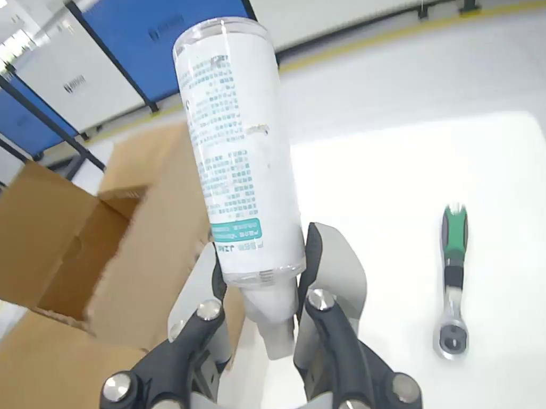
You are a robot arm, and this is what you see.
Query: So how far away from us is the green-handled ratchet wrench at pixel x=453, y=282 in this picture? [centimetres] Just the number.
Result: 29.5
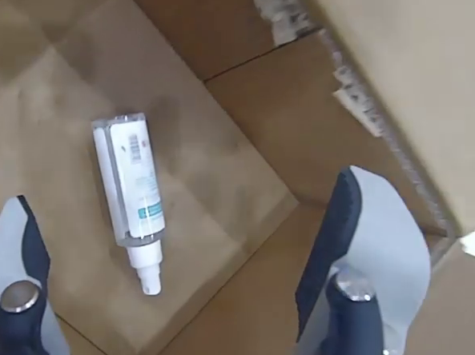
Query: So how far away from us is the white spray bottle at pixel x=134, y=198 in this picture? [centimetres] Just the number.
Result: 28.0
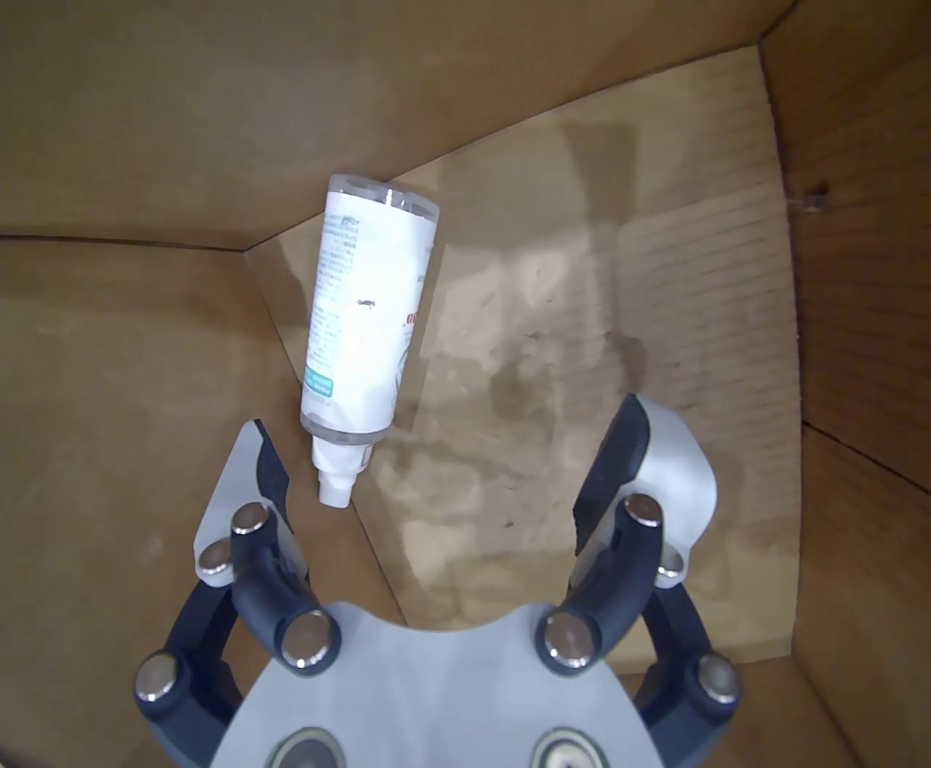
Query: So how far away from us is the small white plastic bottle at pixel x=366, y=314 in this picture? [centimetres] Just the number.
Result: 13.3
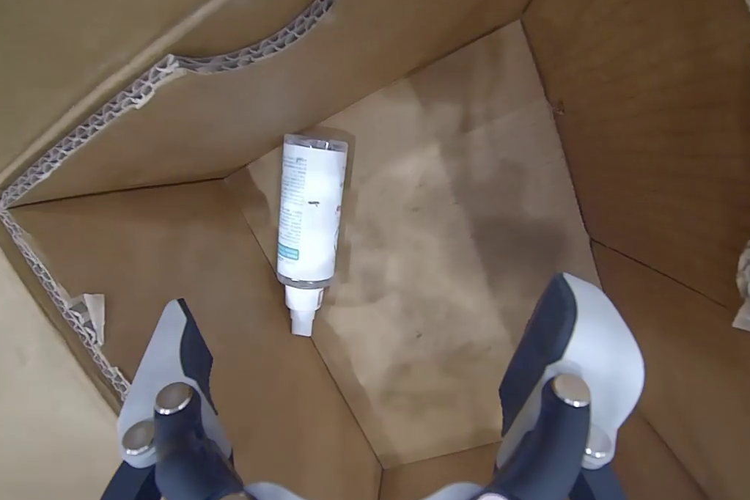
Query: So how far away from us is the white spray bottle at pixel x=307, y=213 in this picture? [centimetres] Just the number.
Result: 22.5
